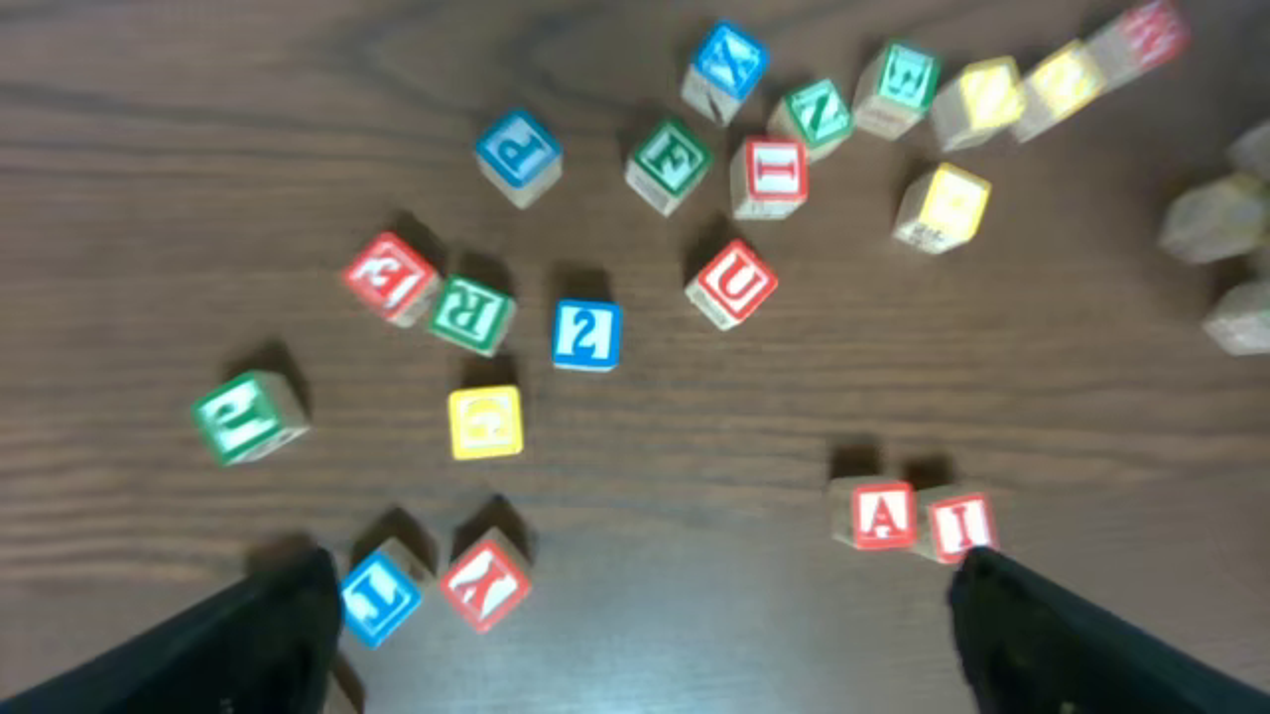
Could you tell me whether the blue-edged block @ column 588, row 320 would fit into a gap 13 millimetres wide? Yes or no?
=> No.
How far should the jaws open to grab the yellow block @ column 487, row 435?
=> 31 millimetres.
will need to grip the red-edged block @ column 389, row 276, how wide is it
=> 37 millimetres.
